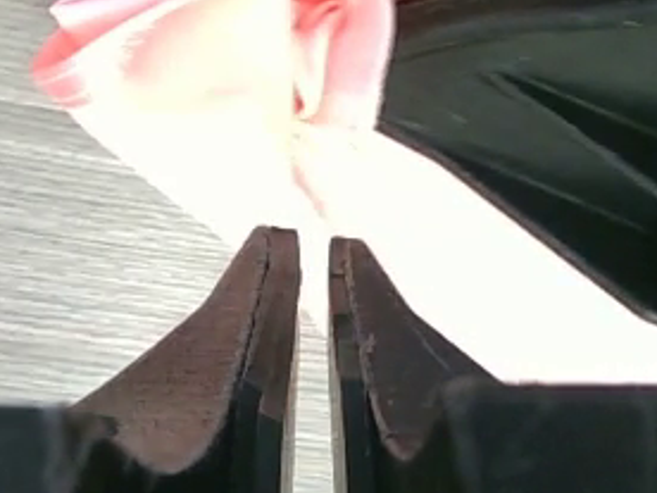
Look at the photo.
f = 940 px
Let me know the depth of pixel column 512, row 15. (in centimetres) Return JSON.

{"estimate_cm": 14.2}

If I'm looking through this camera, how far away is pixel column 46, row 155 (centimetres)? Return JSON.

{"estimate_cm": 19.6}

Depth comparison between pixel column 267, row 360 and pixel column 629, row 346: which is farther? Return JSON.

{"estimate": "pixel column 629, row 346"}

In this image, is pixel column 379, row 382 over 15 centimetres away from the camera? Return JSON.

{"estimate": false}

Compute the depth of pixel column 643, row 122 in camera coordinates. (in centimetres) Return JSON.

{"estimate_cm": 14.8}

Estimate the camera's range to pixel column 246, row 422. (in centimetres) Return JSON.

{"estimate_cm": 8.0}

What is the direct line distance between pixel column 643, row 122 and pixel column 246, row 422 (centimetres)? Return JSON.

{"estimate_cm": 9.6}

